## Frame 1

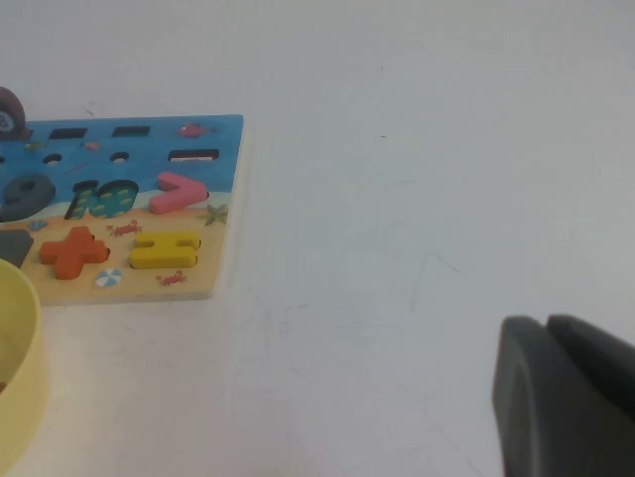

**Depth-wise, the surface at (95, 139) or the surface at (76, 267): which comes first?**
the surface at (76, 267)

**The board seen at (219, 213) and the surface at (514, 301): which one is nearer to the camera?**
the surface at (514, 301)

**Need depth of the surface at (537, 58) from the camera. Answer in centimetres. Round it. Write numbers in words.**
fifty centimetres

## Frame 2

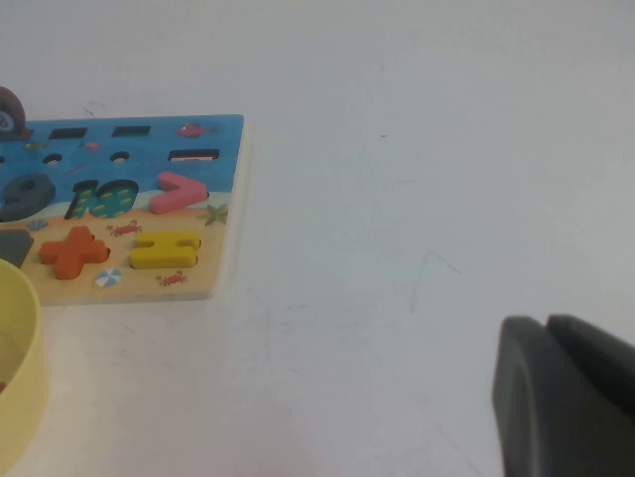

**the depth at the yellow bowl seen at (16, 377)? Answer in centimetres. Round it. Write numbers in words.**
twenty-two centimetres

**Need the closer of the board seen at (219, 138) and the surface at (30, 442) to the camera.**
the surface at (30, 442)

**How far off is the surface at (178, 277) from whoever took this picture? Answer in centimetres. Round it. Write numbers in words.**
thirty-two centimetres

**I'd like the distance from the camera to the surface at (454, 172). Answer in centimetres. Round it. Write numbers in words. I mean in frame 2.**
thirty-eight centimetres

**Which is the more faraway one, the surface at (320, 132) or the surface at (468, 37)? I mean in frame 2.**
the surface at (468, 37)

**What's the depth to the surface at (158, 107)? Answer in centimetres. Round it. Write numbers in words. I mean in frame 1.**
forty-six centimetres

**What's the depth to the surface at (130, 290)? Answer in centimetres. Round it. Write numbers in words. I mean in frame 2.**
thirty-one centimetres

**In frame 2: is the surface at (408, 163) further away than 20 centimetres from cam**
yes

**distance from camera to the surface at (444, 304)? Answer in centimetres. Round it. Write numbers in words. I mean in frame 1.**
thirty centimetres

